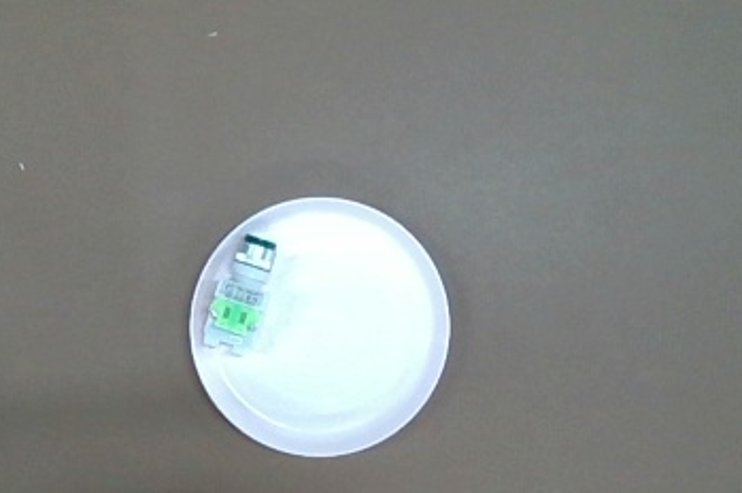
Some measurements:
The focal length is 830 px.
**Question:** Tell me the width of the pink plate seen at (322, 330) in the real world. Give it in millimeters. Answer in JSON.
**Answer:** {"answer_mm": 185}

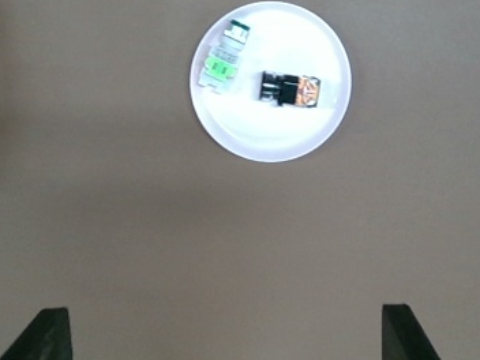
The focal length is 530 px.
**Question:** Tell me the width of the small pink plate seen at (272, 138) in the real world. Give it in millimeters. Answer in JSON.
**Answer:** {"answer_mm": 186}

